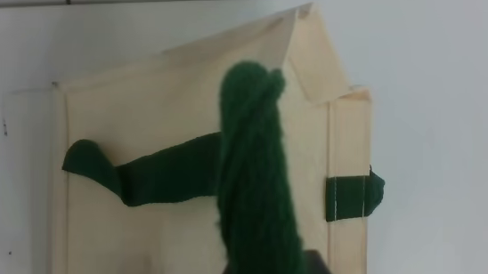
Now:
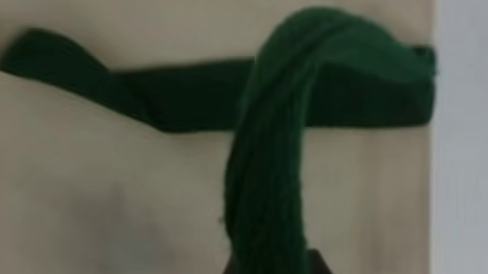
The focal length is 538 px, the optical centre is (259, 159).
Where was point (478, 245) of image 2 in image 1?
out of view
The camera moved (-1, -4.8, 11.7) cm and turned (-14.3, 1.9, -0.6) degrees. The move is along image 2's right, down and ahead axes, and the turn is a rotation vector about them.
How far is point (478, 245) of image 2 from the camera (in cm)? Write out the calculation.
In image 1: out of view, so can't triangulate
Estimated depth ≈ 39.9 cm
